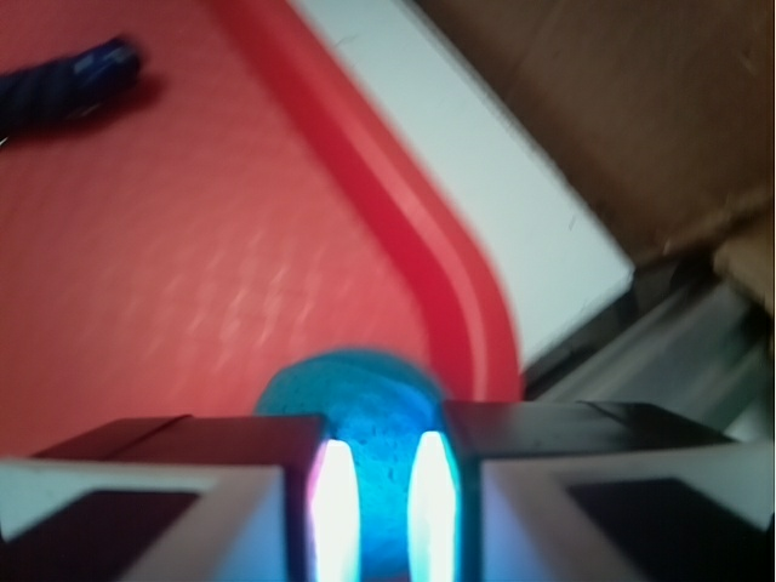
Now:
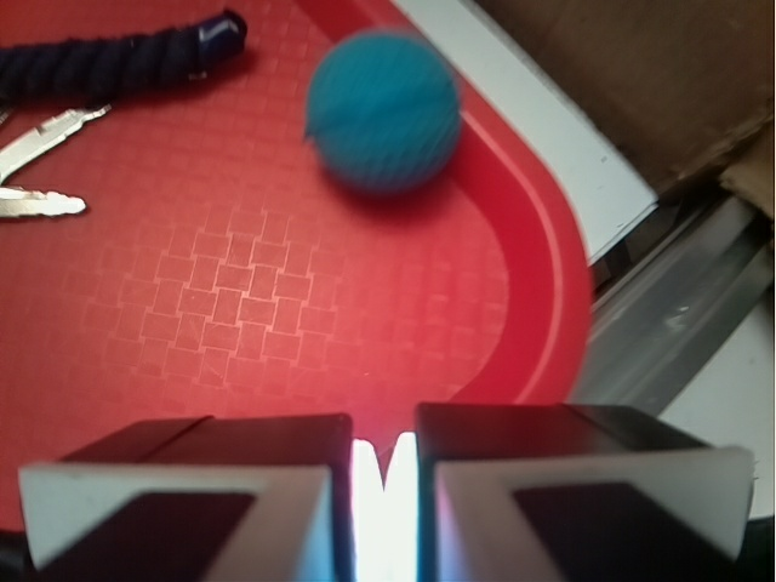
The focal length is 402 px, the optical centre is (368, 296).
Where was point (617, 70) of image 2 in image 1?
[594, 117]
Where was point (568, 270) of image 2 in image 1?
[494, 386]
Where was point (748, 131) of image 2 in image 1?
[752, 203]
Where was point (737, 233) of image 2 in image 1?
[728, 327]
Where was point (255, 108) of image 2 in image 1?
[152, 149]
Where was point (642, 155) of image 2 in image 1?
[621, 218]
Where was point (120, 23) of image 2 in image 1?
[27, 47]
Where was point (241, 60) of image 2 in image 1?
[143, 91]
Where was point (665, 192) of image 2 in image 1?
[645, 264]
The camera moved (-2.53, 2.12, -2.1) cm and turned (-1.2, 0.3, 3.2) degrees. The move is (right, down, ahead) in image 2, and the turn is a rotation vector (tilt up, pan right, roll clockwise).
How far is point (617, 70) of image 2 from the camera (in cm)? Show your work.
Same point in image 1: (594, 117)
Lens distortion: too large to triangulate
Depth ≈ 12.9 cm
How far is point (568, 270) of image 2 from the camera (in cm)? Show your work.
Same point in image 1: (494, 386)
Lens distortion: small
Without the rotation = (494, 386) rotated by (1.2, -0.3, -3.2) degrees = (496, 370)
Disparity in y = 370 - 270 = 100 px
Pixels from centre = 370 - 296 = 74 px
Depth = (focal length · move down - pixels from centre · move ahead) / disparity = (402 · 2.12 - 74 · (-2.1)) / 100 = (852.24 - (-155.4)) / 100 = 1007.64 / 100 = 10.1 cm
